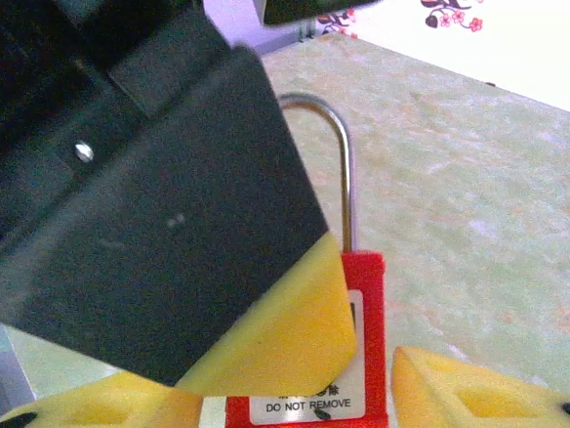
camera-to-pixel (x=349, y=287) distance (centimetres)	8.9
line length pixel (x=349, y=287) to pixel (x=335, y=375) (centimetres)	2.0
Distance (pixel (x=401, y=263), pixel (x=310, y=346)) (centimetres)	30.4
greater camera distance (pixel (x=310, y=346), pixel (x=309, y=40))	pixel (x=309, y=40)
farther item, pixel (x=335, y=375) vs pixel (x=183, y=90)	pixel (x=335, y=375)
estimated depth of pixel (x=408, y=354) (centimetres)	8.1
direct distance pixel (x=408, y=354)–pixel (x=183, y=90) (centimetres)	6.9
pixel (x=401, y=263) camera depth (centimetres)	35.8
